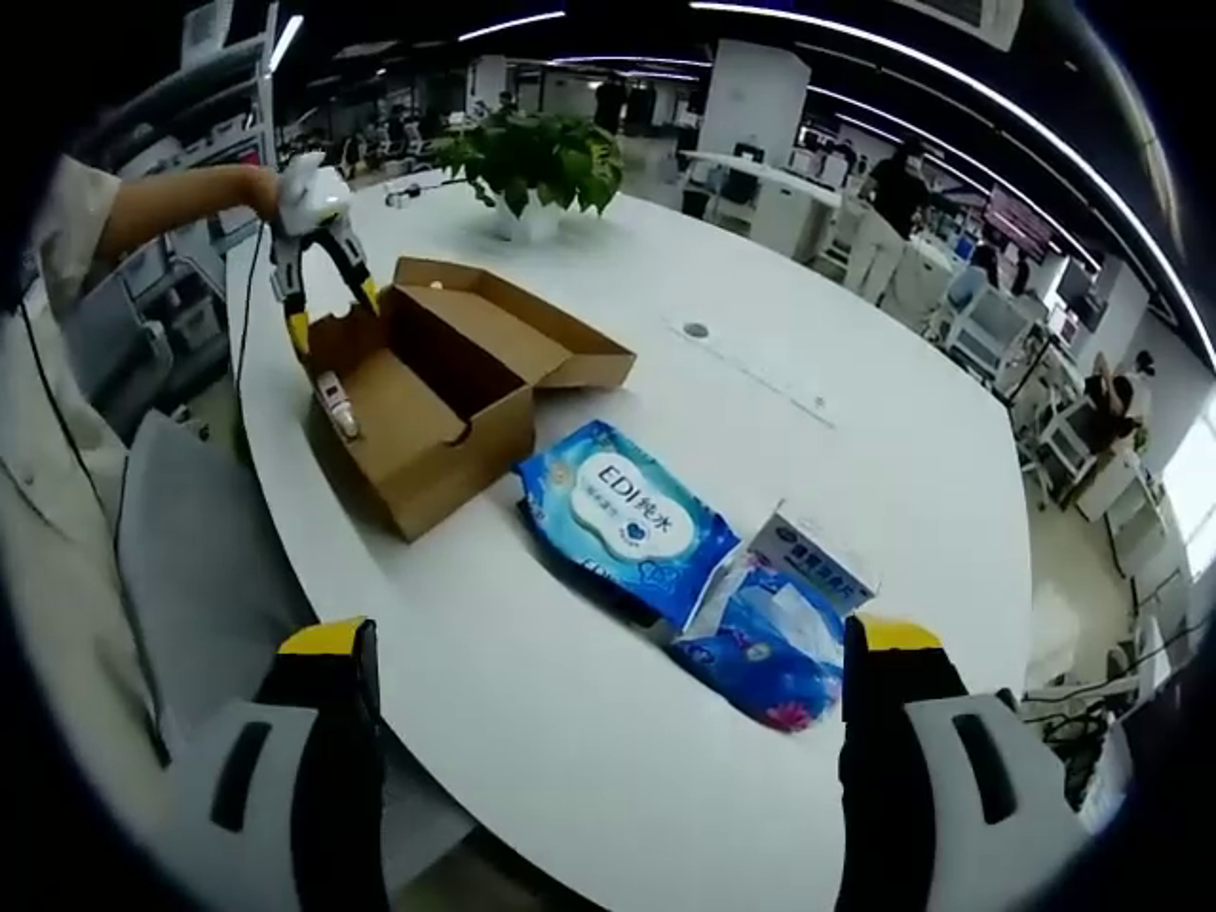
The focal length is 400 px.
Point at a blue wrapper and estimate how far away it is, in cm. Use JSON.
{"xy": [601, 502], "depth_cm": 31.9}
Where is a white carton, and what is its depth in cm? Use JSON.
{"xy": [791, 542], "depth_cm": 30.3}
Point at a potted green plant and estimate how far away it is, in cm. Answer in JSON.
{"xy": [529, 166], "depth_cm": 59.4}
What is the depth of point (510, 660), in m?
0.265
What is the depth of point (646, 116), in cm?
397.8
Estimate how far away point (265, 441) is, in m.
0.357
